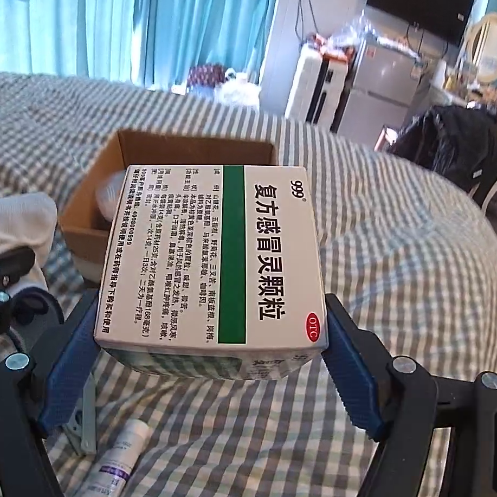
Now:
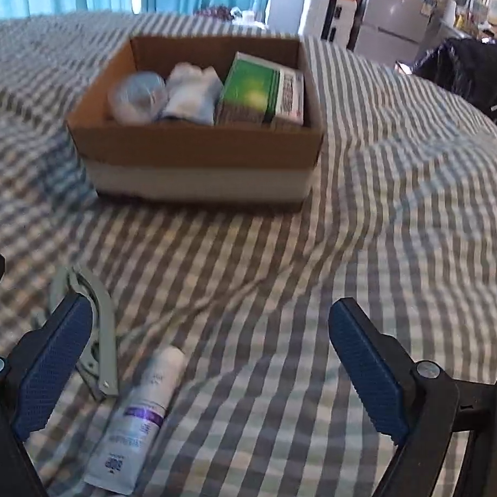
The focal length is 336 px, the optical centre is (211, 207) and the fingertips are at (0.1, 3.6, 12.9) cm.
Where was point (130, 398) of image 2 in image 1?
[104, 458]
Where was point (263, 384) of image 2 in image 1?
[209, 456]
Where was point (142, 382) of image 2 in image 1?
[114, 447]
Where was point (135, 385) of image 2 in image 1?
[109, 448]
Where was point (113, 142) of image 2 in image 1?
[98, 244]
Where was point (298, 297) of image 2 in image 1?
[247, 387]
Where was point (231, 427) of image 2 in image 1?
[180, 487]
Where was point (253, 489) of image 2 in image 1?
out of view
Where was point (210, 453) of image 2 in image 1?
out of view
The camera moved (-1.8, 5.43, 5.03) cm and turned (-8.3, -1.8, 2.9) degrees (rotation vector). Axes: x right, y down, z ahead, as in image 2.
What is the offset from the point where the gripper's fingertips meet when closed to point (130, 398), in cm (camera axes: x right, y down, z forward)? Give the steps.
Match in image 1: (104, 458)
Lens distortion: too large to triangulate
Estimated depth ≈ 18.8 cm
Right of the camera ≈ -5.2 cm
Down from the camera ≈ 12.4 cm
Offset = (right, down, depth) − fingertips = (-5.2, 12.4, 18.8) − (0.1, 3.6, 12.9) = (-5.3, 8.8, 5.9) cm
Between the fingers? no
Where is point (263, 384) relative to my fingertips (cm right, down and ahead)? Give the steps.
Match in image 1: (209, 456)
Lens distortion: too large to triangulate
Estimated depth ≈ 19.1 cm
Right of the camera ≈ 3.4 cm
Down from the camera ≈ 11.3 cm
Offset = (right, down, depth) − fingertips = (3.4, 11.3, 19.1) − (0.1, 3.6, 12.9) = (3.3, 7.7, 6.2) cm
Between the fingers? no
